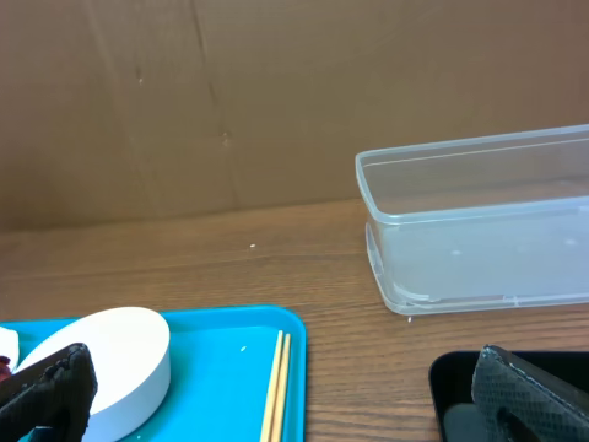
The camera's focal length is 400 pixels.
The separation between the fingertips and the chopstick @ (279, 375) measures 244 millimetres.
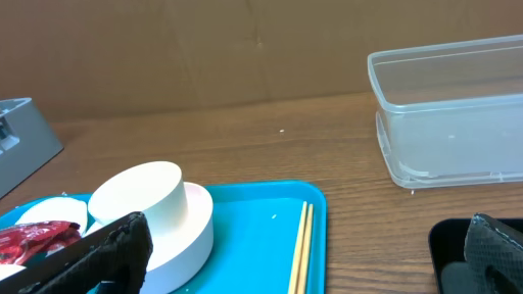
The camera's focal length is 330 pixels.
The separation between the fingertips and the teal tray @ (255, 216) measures 286 millimetres.
